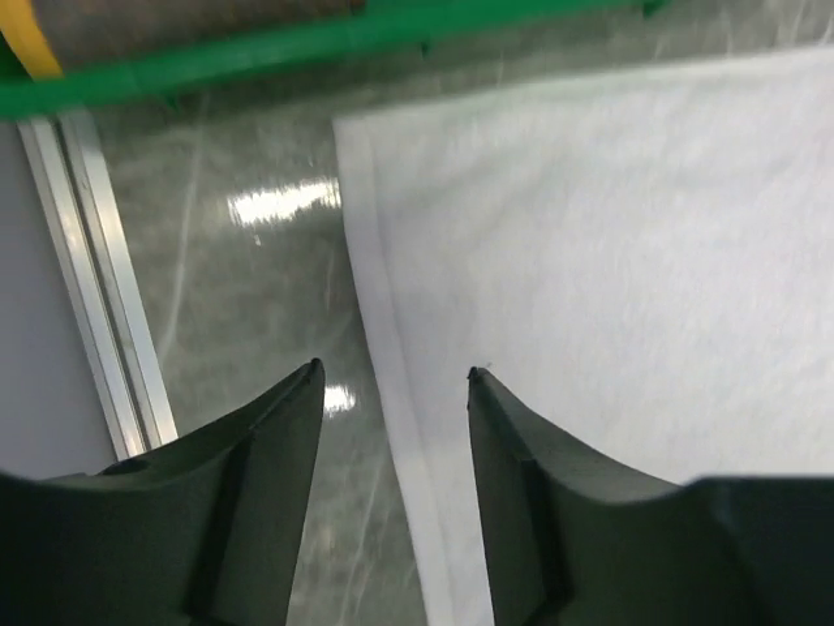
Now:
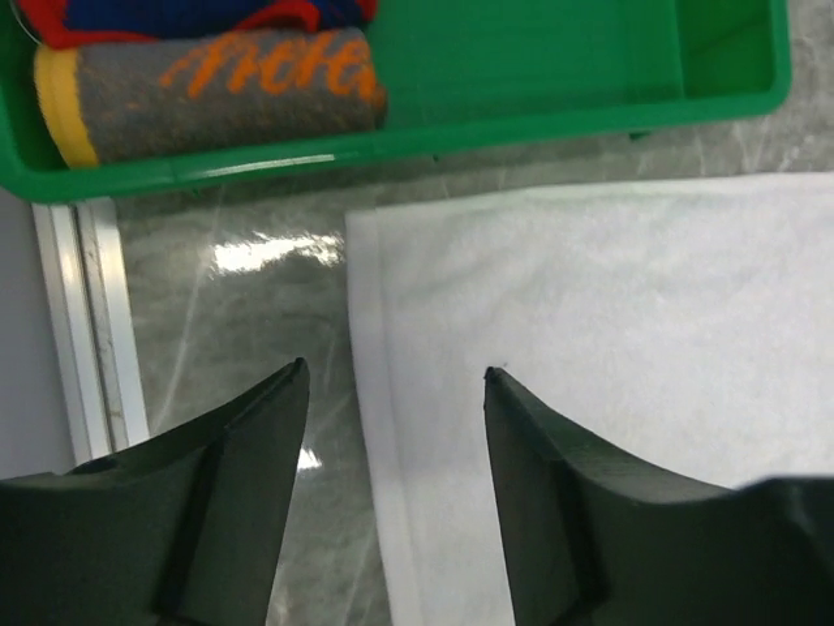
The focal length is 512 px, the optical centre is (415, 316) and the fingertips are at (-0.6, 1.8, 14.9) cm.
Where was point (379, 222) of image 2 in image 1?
[370, 128]
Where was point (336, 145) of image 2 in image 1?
[312, 38]
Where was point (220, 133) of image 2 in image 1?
[186, 34]
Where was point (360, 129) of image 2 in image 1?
[334, 17]
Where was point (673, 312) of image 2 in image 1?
[694, 209]
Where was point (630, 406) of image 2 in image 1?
[647, 313]
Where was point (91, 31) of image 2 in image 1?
out of view
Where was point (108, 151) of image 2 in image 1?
[71, 62]
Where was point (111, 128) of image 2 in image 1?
[71, 36]
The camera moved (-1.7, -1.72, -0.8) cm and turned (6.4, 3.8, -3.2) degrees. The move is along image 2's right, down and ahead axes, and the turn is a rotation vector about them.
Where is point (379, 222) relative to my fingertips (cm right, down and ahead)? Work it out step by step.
In image 1: (370, 128)
Lens distortion: small
With the camera's turn undone = (370, 128) rotated by (-6.4, -3.8, 3.2) degrees = (346, 186)
Shift in y = 186 - 222 = -36 px
Pixels from centre = 186 - 316 = -130 px
Depth = (focal length × move down - pixels from centre × move ahead) / shift = (512 × (-1.72) - (-130) × (-0.8)) / (-36) = (-880.64 - 104) / (-36) = -984.64 / (-36) = 27.4 cm
Right of the camera = (x - centre x) × depth / focal length = (379 - 415) × 27.4 / 512 = -1.9 cm
Down from the camera = (y - centre y) × depth / focal length = (222 - 316) × 27.4 / 512 = -5.0 cm
From the fingertips = (right, down, depth) - fingertips = (-1.9, -5.0, 27.4) - (-0.6, 1.8, 14.9) = (-1.3, -6.8, 12.5) cm
Would the fingertips close on that exact spot? no
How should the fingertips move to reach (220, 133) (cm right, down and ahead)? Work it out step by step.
In image 1: (186, 34)
Lens distortion: small
With the camera's turn undone = (186, 34) rotated by (-6.4, -3.8, 3.2) degrees = (172, 85)
Shift in x = 172 - 220 = -48 px
Pixels from centre = 172 - 415 = -243 px
Depth = (focal length × move right - pixels from centre × move ahead) / shift = (512 × (-1.7) - (-243) × (-0.8)) / (-48) = (-870.4 - 194.4) / (-48) = -1064.8 / (-48) = 22.2 cm
Right of the camera = (x - centre x) × depth / focal length = (220 - 415) × 22.2 / 512 = -8.5 cm
Down from the camera = (y - centre y) × depth / focal length = (133 - 316) × 22.2 / 512 = -7.9 cm
From the fingertips = (right, down, depth) - fingertips = (-8.5, -7.9, 22.2) - (-0.6, 1.8, 14.9) = (-7.9, -9.7, 7.3) cm
Would the fingertips close on that exact spot? no
